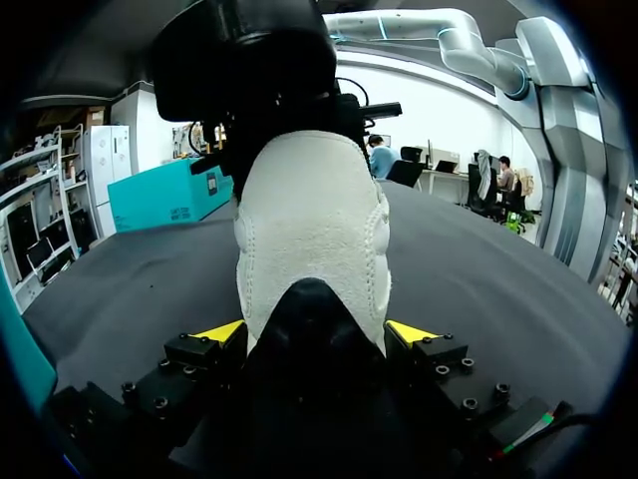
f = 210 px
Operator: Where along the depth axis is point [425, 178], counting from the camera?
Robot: Approximately 281.8 cm.
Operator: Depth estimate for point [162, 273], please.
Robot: Somewhere near 20.5 cm.
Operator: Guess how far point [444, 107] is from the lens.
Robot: I'd say 266.0 cm.
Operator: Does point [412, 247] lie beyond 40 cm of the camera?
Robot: nope
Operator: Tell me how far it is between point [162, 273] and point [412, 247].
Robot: They're about 31.6 cm apart.
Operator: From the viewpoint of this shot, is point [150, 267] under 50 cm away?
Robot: yep
